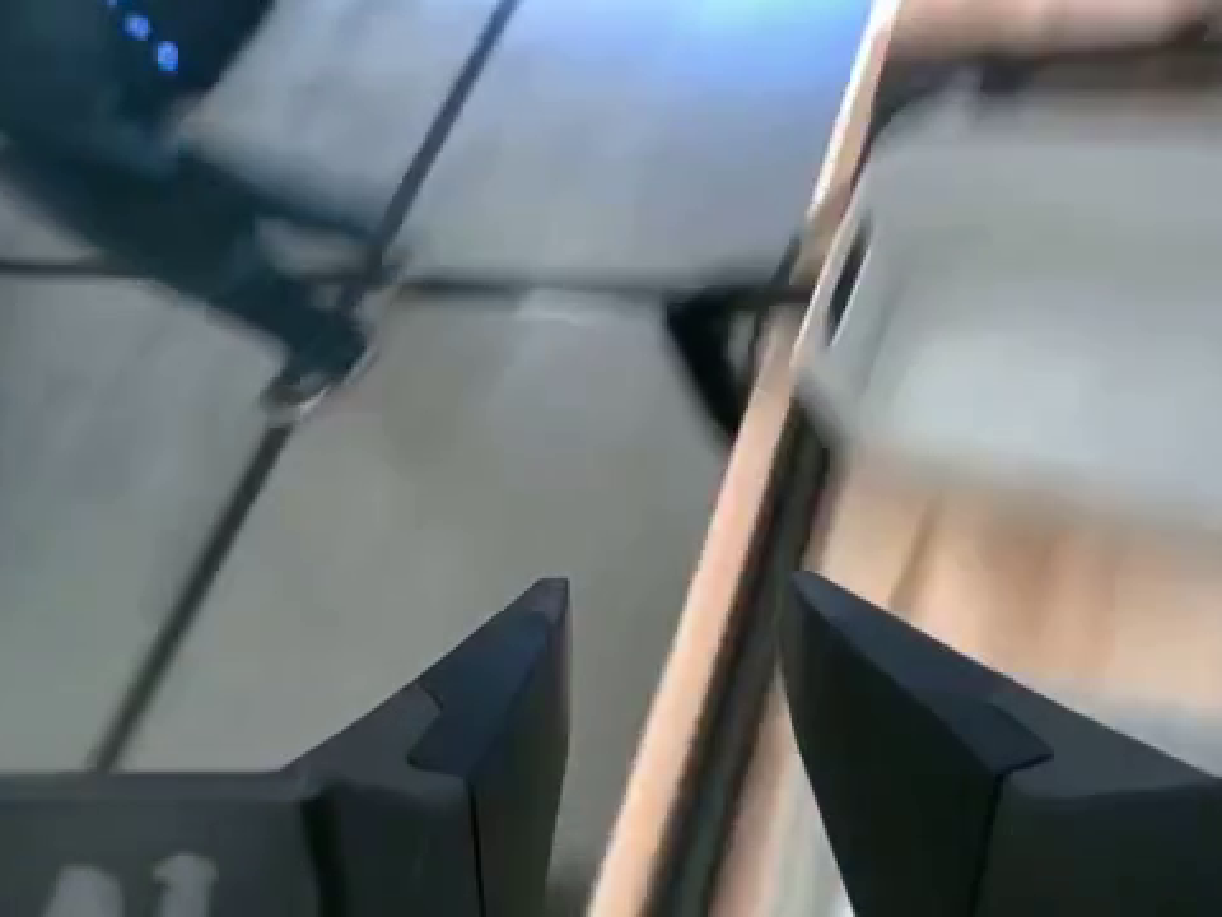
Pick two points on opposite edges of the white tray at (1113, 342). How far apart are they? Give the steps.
Physical size ≈ 13.9 cm
Edges: (1101, 113), (1101, 500)
Size in the image = 500 - 113 = 387 px
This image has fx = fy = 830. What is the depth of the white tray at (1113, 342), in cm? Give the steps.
Depth = focal length · physical size / size in the image = 830 · 13.9 / 387 = 29.8 cm
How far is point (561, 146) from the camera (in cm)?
179.9
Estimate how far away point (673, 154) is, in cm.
165.8
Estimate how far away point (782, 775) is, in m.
0.303
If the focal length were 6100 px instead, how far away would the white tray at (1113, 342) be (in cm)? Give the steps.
Depth = focal length · physical size / size in the image = 6100 · 13.9 / 387 = 219.1 cm
